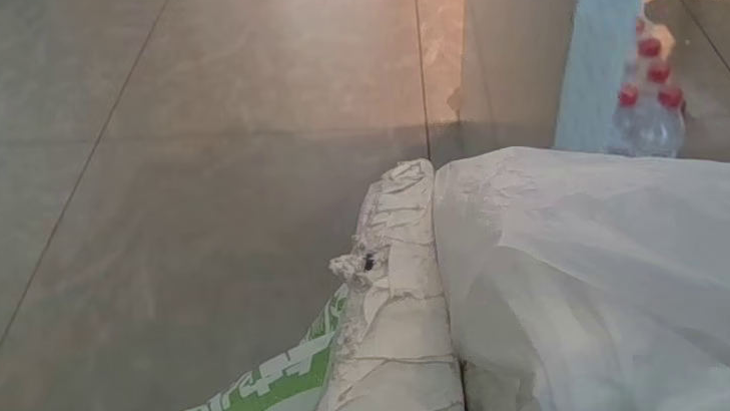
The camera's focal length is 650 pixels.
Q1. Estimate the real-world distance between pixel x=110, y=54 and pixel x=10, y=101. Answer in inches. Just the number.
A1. 9.1

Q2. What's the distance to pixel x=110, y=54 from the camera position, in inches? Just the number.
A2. 56.9

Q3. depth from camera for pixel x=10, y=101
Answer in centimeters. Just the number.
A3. 133.5

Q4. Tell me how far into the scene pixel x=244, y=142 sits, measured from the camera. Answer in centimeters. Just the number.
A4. 118.9

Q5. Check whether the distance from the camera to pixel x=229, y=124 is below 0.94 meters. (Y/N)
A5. N

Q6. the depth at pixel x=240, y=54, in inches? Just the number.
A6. 55.7

